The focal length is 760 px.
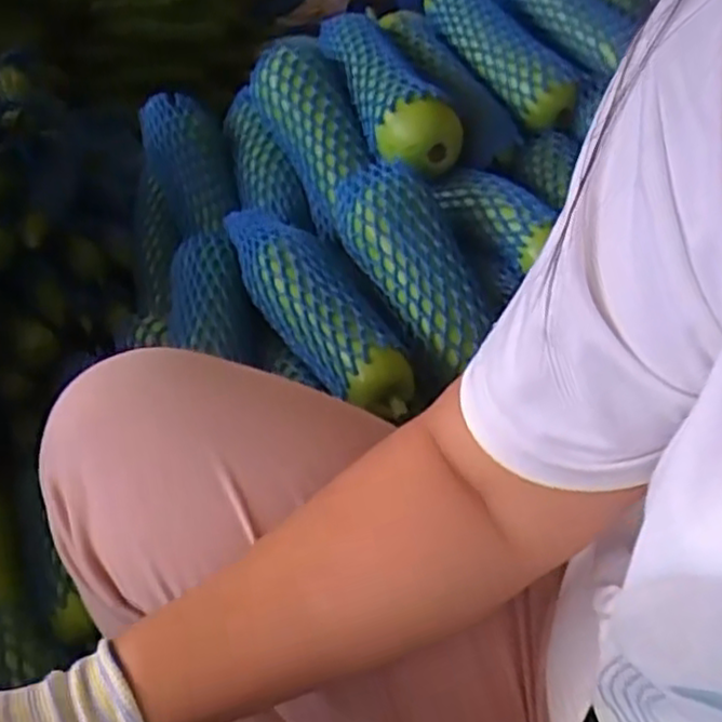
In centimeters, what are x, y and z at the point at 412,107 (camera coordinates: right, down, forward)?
(4.6, -22.6, 67.5)

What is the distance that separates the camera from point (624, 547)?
36.1cm

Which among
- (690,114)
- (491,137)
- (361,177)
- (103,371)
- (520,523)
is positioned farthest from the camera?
(491,137)

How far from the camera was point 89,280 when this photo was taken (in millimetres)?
793

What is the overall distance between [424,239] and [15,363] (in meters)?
0.400

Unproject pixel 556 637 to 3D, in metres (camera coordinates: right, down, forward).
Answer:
(0.098, 0.139, 0.386)

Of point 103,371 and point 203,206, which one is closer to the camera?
point 103,371

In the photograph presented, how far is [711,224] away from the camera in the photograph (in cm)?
21.5

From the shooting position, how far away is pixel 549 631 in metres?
0.390

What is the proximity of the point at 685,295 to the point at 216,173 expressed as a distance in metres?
0.623

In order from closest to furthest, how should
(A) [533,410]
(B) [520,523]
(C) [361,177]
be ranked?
(A) [533,410], (B) [520,523], (C) [361,177]

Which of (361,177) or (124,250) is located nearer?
(361,177)

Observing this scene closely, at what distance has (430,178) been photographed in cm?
71.0

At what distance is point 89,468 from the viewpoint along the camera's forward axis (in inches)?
15.68

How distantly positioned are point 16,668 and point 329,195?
47.3 centimetres

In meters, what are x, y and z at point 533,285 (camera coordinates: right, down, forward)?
(0.066, -0.029, 0.290)

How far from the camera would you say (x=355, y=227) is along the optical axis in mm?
638

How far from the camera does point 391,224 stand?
624mm

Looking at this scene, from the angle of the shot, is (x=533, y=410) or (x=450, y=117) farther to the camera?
(x=450, y=117)

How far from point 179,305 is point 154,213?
7.87 inches

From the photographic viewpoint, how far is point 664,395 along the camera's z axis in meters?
0.255

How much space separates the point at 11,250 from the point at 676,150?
2.174 feet

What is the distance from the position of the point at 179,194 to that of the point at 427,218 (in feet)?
0.957
